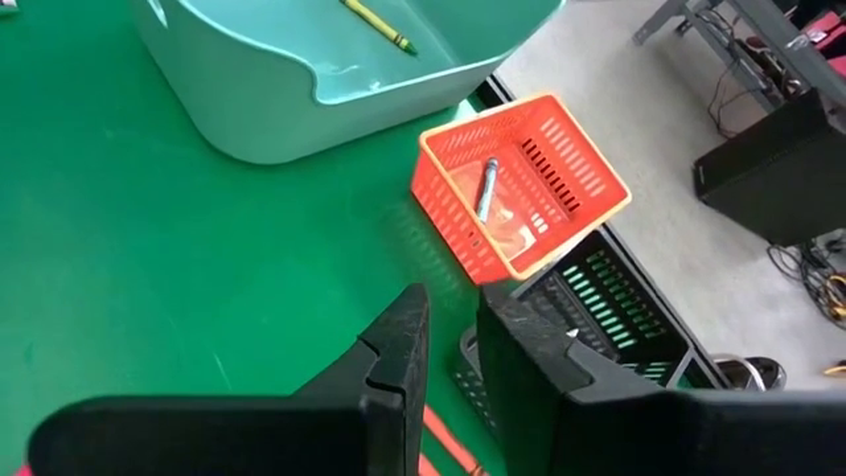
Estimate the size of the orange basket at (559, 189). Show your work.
True size: about 11.5 cm
Opposite edges: (470, 119), (562, 253)
Apparent size = sqrt((562 - 470)^2 + (253 - 119)^2) = 163 px
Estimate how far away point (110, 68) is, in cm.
27.4
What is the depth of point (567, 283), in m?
0.341
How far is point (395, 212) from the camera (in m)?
0.313
